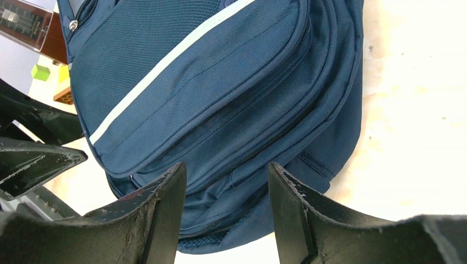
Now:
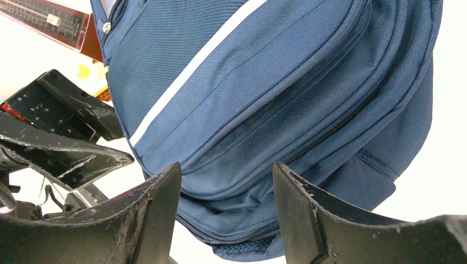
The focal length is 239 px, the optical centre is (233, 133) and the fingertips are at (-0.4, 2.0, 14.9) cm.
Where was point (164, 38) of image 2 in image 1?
[131, 42]
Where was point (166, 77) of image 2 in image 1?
[131, 78]
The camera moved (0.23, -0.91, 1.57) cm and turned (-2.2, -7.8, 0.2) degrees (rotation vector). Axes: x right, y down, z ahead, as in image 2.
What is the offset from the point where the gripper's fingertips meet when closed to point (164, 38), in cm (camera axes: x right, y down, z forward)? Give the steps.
In image 1: (131, 42)
Lens distortion: small
Without the rotation = (131, 42) rotated by (2.2, 7.8, -0.2) degrees = (166, 36)
Parallax in x = 166 - 164 = 2 px, too small to triangulate
Depth by eye ≈ 19.3 cm
Right of the camera = (x - centre x) · depth / focal length = (164 - 233) · 19.3 / 239 = -5.6 cm
Down from the camera = (y - centre y) · depth / focal length = (38 - 133) · 19.3 / 239 = -7.7 cm
Offset = (right, down, depth) - fingertips = (-5.6, -7.7, 19.3) - (-0.4, 2.0, 14.9) = (-5.2, -9.7, 4.4) cm
Between the fingers? no
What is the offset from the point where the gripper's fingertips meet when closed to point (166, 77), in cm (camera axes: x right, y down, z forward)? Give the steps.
In image 1: (131, 78)
Lens distortion: small
Without the rotation = (131, 78) rotated by (2.2, 7.8, -0.2) degrees = (167, 71)
Parallax in y = 71 - 77 = -6 px, too small to triangulate
Depth by eye ≈ 19.2 cm
Right of the camera = (x - centre x) · depth / focal length = (166 - 233) · 19.2 / 239 = -5.4 cm
Down from the camera = (y - centre y) · depth / focal length = (77 - 133) · 19.2 / 239 = -4.5 cm
Offset = (right, down, depth) - fingertips = (-5.4, -4.5, 19.2) - (-0.4, 2.0, 14.9) = (-5.0, -6.5, 4.3) cm
Between the fingers? no
